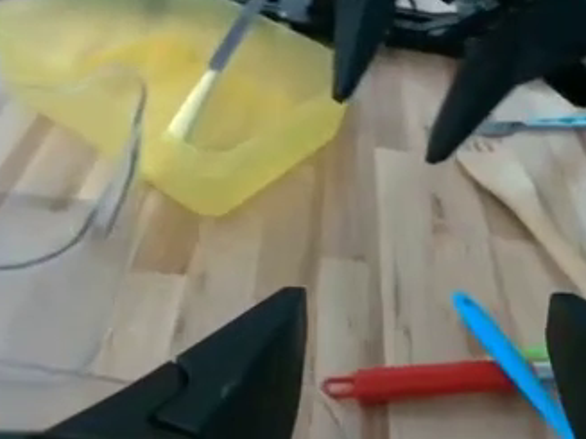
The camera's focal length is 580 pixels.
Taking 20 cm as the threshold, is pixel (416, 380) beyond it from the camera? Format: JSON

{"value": true}

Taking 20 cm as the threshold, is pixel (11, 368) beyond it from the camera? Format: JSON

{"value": true}

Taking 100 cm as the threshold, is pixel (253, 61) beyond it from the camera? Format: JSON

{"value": false}

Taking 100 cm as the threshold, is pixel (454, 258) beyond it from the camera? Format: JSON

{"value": false}

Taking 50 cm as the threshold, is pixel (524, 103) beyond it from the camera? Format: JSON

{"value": true}

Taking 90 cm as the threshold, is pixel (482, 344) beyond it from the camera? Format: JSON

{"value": false}

